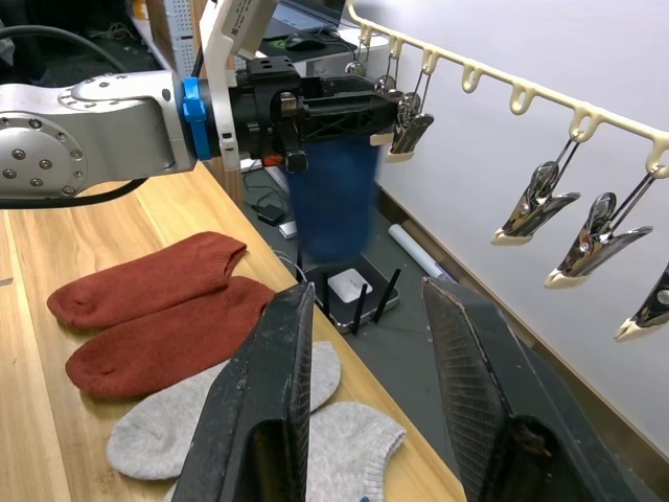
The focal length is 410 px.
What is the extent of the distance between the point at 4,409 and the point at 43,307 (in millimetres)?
106

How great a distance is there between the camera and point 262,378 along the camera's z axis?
66 mm

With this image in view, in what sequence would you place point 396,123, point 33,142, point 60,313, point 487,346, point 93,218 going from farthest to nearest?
point 93,218 → point 60,313 → point 396,123 → point 33,142 → point 487,346

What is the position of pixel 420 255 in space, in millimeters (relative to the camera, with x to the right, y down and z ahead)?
(283, 27, 1341)

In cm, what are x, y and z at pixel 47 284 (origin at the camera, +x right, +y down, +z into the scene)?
(-29.7, 3.9, 41.6)

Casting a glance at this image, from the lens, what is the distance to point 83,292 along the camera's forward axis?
1.313 feet

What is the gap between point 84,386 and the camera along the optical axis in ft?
1.092

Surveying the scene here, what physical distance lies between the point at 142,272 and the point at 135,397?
0.144 meters

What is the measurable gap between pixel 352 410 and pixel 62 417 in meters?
0.232

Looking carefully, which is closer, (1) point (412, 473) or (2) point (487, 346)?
(2) point (487, 346)

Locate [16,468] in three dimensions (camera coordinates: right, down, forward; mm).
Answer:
(-228, 158, 288)

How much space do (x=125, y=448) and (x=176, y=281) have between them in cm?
17.5

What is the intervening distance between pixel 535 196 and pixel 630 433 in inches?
40.58

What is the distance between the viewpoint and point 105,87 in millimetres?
234

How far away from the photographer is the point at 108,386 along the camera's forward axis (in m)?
0.333

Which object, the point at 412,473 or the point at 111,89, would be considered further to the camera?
the point at 412,473

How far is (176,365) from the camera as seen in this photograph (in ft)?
1.167

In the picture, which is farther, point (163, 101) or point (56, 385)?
point (56, 385)

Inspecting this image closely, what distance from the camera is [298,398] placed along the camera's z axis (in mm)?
67

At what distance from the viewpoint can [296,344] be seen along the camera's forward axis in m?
0.073

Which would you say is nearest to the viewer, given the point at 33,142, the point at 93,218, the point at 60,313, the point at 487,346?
the point at 487,346

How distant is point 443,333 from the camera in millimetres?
89

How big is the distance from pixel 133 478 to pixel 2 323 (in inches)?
8.23
